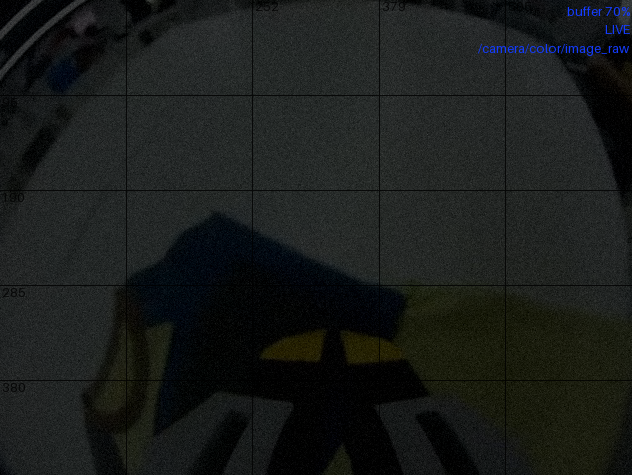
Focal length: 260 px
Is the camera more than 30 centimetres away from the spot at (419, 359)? No
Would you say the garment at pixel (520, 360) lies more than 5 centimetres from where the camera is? Yes
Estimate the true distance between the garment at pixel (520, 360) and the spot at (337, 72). 33 centimetres
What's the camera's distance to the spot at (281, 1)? 208 centimetres
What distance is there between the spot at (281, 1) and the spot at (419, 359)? 336 centimetres
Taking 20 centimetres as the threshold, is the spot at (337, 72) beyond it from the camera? Yes
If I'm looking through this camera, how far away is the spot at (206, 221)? 19 centimetres
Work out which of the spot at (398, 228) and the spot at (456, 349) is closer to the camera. The spot at (456, 349)
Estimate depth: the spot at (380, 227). 17 centimetres
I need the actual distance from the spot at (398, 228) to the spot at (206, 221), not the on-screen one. 14 centimetres
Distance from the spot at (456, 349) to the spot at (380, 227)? 9 centimetres
